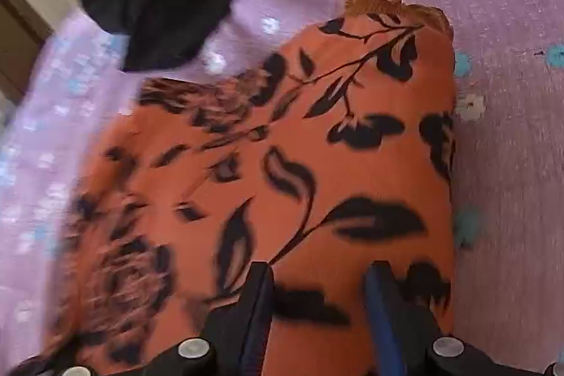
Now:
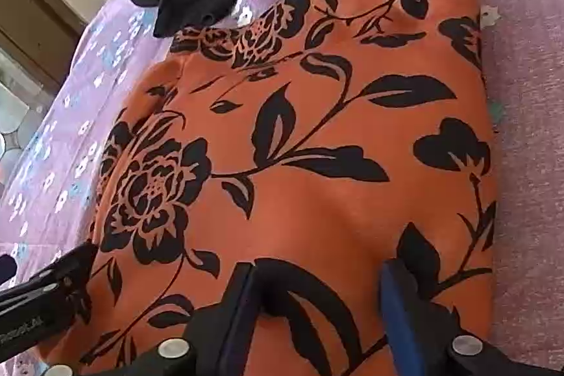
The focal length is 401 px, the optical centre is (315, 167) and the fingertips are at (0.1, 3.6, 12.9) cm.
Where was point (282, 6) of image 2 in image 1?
[258, 70]
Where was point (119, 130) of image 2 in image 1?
[86, 202]
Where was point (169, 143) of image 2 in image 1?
[136, 239]
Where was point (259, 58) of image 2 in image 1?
[226, 123]
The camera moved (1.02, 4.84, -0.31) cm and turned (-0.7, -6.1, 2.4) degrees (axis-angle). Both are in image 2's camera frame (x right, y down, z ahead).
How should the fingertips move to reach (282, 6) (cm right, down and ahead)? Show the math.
Match in image 1: (258, 70)
Lens distortion: too large to triangulate
Depth by eye ≈ 23.0 cm
Right of the camera ≈ -2.0 cm
Down from the camera ≈ -9.8 cm
Offset = (right, down, depth) − fingertips = (-2.0, -9.8, 23.0) − (0.1, 3.6, 12.9) = (-2.1, -13.4, 10.1) cm
Would the fingertips close on that exact spot? no
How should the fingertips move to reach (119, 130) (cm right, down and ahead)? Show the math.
Match in image 1: (86, 202)
Lens distortion: too large to triangulate
Depth by eye ≈ 23.7 cm
Right of the camera ≈ -12.7 cm
Down from the camera ≈ -2.4 cm
Offset = (right, down, depth) − fingertips = (-12.7, -2.4, 23.7) − (0.1, 3.6, 12.9) = (-12.8, -6.0, 10.8) cm
Would the fingertips close on that exact spot? no
